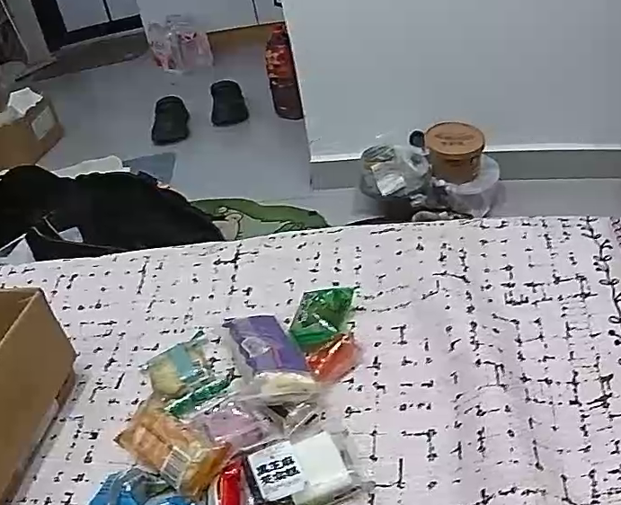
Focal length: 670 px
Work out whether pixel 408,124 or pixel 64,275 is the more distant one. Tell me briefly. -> From the camera's viewpoint, the farther of pixel 408,124 and pixel 64,275 is pixel 408,124.
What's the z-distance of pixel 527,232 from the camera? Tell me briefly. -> The depth of pixel 527,232 is 0.606 m.
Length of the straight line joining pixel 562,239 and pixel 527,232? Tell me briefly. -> As the crow flies, pixel 562,239 to pixel 527,232 is 0.034 m.
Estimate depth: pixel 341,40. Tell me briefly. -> In camera coordinates, pixel 341,40 has a depth of 1.473 m.
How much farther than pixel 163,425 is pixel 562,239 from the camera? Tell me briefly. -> How much farther pixel 562,239 is than pixel 163,425 from the camera: 0.127 m.
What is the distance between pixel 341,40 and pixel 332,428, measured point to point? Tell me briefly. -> The straight-line distance between pixel 341,40 and pixel 332,428 is 1.173 m.
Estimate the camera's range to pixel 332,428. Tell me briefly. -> Pixel 332,428 sits 0.470 m from the camera.
